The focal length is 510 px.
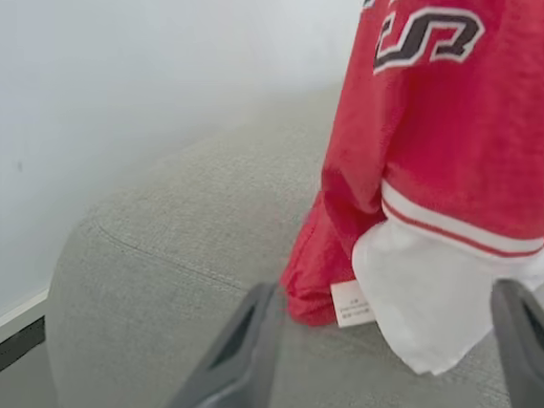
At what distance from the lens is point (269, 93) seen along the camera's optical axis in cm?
107.2

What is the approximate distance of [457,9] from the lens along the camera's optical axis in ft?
0.644

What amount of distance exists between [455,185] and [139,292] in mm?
266

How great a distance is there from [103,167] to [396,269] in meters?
0.590

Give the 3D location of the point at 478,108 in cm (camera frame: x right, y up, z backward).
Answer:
(8.3, 3.9, -19.9)

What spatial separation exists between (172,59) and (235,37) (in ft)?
0.507

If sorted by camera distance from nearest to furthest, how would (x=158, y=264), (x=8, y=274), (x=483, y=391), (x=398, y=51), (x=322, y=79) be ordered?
(x=398, y=51)
(x=483, y=391)
(x=158, y=264)
(x=8, y=274)
(x=322, y=79)

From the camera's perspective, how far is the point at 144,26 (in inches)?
29.49

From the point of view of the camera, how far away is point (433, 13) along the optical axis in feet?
0.660

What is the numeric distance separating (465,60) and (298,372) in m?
0.234

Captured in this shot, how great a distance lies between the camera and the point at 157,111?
823 millimetres

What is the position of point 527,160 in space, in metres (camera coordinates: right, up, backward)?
(0.104, 0.018, -0.195)

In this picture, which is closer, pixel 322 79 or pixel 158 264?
pixel 158 264

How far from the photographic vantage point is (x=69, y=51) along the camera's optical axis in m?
0.661

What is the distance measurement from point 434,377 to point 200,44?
686mm

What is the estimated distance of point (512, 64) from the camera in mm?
188

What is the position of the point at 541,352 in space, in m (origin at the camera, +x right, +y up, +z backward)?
(0.044, -0.024, -0.075)

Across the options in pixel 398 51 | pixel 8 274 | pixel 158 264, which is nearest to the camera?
pixel 398 51

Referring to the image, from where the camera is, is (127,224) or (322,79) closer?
(127,224)

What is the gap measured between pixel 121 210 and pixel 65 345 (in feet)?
0.401

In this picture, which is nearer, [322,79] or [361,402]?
[361,402]

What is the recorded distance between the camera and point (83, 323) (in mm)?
429

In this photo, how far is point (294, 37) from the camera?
108.1 cm
